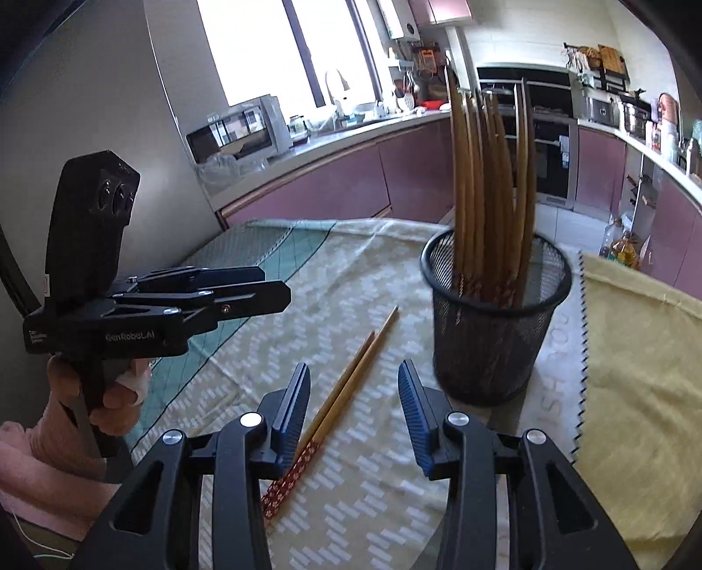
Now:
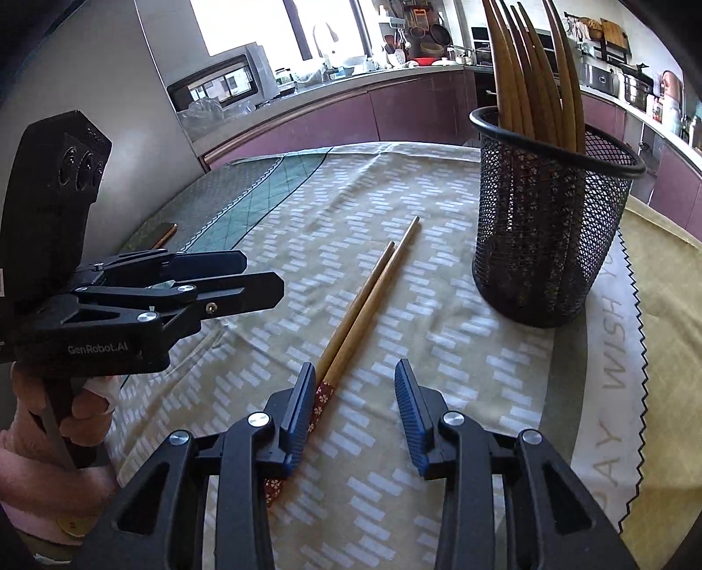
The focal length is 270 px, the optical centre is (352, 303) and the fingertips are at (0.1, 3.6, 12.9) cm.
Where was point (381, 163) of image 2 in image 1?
[375, 246]
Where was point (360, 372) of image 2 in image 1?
[339, 433]
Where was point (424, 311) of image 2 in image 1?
[388, 392]
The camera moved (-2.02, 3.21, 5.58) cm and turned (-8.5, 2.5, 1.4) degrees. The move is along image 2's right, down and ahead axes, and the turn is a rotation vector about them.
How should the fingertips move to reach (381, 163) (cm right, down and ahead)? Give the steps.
Same point in image 1: (375, 246)
Lens distortion: too large to triangulate
Depth by eye ~ 26.9 cm
Right of the camera ~ 3.2 cm
Down from the camera ~ -15.5 cm
Offset = (right, down, depth) - fingertips = (3.2, -15.5, 26.9) - (0.1, 3.6, 12.9) = (3.1, -19.1, 14.0) cm
Is that point where the fingertips would close? no
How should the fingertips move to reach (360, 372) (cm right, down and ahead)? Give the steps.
Same point in image 1: (339, 433)
Lens distortion: too large to triangulate
Depth by eye ~ 13.5 cm
Right of the camera = (x - centre x) * depth / focal length = (360 - 352) * 13.5 / 270 = 0.4 cm
Down from the camera = (y - centre y) * depth / focal length = (372 - 303) * 13.5 / 270 = 3.5 cm
Offset = (right, down, depth) - fingertips = (0.4, 3.5, 13.5) - (0.1, 3.6, 12.9) = (0.3, -0.1, 0.6) cm
Is that point where the fingertips would close? maybe
